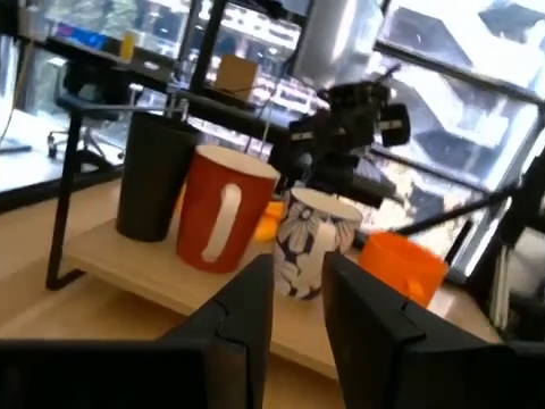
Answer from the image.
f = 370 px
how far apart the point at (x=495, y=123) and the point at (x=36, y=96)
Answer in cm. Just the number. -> 406
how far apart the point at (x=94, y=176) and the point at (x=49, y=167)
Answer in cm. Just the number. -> 251
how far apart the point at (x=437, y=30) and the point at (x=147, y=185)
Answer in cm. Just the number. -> 355
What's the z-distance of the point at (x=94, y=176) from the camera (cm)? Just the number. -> 62
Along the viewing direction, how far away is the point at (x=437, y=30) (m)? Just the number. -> 3.20
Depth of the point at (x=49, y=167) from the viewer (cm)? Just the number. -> 271
